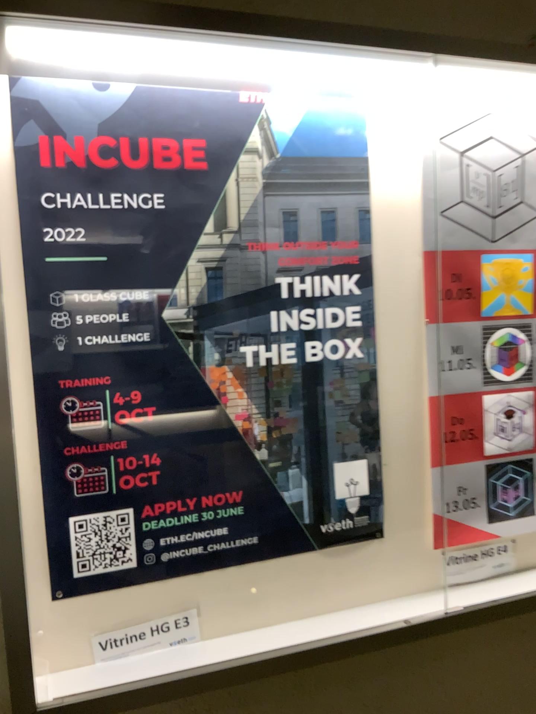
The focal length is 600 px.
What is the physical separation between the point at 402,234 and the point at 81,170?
81 cm

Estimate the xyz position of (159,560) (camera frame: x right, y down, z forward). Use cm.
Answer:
(-26, 50, 142)

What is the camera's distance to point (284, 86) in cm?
142

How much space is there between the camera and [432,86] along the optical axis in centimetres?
145

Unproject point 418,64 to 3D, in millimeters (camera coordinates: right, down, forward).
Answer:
(357, -671, 1410)

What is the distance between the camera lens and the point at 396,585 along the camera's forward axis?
1.63 metres

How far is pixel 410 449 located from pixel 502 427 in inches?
11.6

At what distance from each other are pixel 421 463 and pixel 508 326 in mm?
458

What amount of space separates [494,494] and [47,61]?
1.55m

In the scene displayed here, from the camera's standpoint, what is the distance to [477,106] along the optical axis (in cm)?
153

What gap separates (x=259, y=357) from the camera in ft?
4.81

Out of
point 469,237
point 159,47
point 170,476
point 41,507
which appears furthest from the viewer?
point 469,237

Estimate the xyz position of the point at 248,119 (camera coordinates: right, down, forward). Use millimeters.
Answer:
(-43, -542, 1415)

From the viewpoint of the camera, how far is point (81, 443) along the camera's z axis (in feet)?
4.40

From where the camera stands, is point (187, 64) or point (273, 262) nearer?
point (187, 64)

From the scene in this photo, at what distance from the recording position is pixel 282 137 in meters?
1.45

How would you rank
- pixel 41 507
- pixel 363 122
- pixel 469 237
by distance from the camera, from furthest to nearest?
pixel 469 237 → pixel 363 122 → pixel 41 507

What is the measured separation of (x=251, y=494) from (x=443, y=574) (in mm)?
630

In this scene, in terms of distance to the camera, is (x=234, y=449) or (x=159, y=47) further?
(x=234, y=449)

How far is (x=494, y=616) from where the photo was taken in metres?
1.74

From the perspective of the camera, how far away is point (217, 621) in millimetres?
1479

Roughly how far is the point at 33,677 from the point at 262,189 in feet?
3.96

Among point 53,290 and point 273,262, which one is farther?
point 273,262
